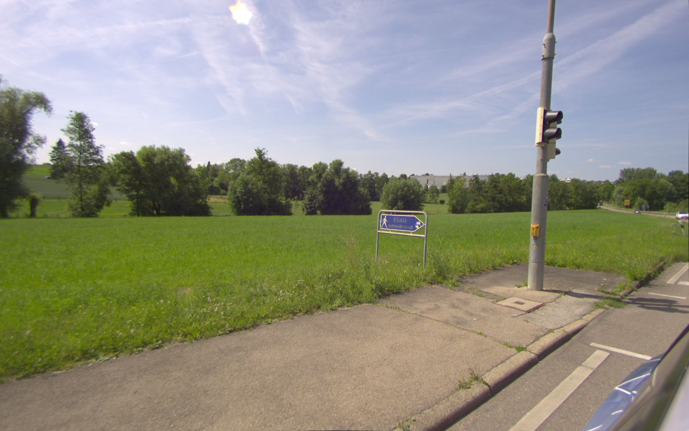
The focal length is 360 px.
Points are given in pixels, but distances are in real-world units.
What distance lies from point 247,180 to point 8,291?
2664 inches

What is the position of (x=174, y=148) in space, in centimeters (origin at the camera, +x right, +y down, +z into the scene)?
(-2926, -1064, 6315)

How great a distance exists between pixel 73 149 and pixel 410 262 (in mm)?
63775

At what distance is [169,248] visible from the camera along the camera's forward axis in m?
13.2

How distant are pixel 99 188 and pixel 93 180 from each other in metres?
1.52

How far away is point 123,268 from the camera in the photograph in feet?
29.1

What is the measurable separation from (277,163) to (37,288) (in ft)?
231

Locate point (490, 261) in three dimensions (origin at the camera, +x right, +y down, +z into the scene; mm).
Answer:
(3475, 1116, 8251)

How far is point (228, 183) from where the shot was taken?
72.3 meters

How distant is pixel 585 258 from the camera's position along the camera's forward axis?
8979 mm

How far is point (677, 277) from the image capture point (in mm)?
8292

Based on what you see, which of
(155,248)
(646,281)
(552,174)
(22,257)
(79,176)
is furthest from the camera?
(79,176)

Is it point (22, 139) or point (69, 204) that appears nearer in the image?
point (22, 139)

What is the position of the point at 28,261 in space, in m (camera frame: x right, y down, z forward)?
(-8.60, 1.32, 9.86)

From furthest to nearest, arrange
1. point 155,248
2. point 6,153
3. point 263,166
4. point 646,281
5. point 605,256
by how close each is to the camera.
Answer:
1. point 263,166
2. point 6,153
3. point 155,248
4. point 605,256
5. point 646,281

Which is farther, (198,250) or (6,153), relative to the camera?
(6,153)

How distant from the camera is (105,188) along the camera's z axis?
5694 centimetres

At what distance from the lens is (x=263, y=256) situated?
11.3 meters

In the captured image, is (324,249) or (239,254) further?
(324,249)

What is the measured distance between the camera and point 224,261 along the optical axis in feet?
32.7

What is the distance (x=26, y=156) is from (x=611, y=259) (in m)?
66.8

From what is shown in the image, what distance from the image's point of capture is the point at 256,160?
248ft

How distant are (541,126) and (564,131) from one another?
2.37ft
